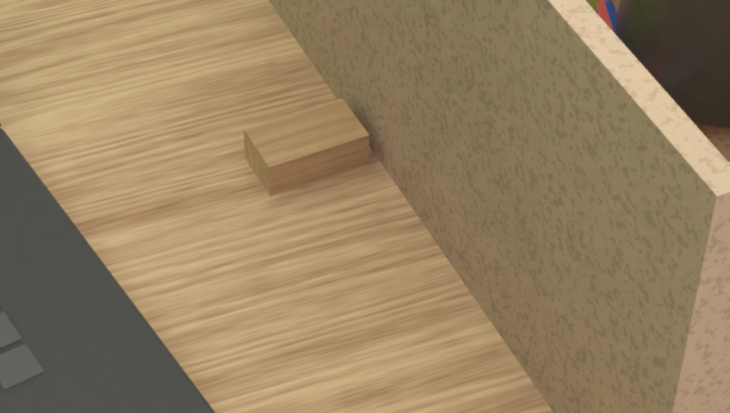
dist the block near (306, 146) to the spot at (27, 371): 6.1 inches
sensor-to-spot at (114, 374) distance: 26.8 inches
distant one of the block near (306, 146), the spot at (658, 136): the block near (306, 146)
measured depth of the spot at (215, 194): 30.2 inches
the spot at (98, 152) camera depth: 30.9 inches
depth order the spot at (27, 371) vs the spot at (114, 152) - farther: the spot at (114, 152)
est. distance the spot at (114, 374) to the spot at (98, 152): 5.3 inches
